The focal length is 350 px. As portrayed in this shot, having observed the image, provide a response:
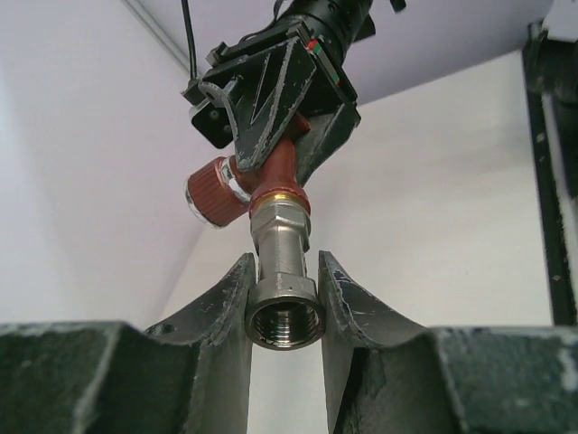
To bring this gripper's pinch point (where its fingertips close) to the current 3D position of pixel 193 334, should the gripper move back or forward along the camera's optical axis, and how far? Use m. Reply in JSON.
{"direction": "back", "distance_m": 0.081}

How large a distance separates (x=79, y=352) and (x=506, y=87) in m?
0.711

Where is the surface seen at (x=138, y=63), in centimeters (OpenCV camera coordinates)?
(-36.3, -36.4, 82.5)

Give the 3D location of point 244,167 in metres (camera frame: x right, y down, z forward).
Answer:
(-0.023, -0.025, 0.174)

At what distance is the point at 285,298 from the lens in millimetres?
111

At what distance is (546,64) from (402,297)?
1.039 ft

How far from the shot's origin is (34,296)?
604 mm

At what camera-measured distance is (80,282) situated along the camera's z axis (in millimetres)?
663

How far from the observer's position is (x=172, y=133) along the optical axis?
87.3 cm

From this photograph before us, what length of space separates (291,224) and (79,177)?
27.42 inches

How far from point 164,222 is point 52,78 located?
0.360 m

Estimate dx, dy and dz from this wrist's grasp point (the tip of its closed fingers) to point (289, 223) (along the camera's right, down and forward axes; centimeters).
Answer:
(0.1, -1.6, -1.0)

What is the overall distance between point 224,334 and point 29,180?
717 mm

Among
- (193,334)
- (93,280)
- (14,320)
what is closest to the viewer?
(193,334)

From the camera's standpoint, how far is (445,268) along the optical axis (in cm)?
45.6

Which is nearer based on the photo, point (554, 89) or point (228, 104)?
point (228, 104)

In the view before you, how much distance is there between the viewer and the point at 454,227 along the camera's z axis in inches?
19.05

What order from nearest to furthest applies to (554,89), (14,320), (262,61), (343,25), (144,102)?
(262,61), (343,25), (554,89), (14,320), (144,102)

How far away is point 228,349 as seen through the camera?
84 mm

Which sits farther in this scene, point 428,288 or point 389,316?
point 428,288

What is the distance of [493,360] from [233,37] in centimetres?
92.5

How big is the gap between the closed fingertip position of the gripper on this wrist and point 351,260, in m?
0.416

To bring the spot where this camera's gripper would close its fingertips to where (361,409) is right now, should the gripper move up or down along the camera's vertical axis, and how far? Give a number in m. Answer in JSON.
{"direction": "down", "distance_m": 0.017}

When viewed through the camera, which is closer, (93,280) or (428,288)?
(428,288)

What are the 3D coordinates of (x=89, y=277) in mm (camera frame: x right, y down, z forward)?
(-392, 115, 678)

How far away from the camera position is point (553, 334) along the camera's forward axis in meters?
0.033

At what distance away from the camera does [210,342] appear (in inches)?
2.62
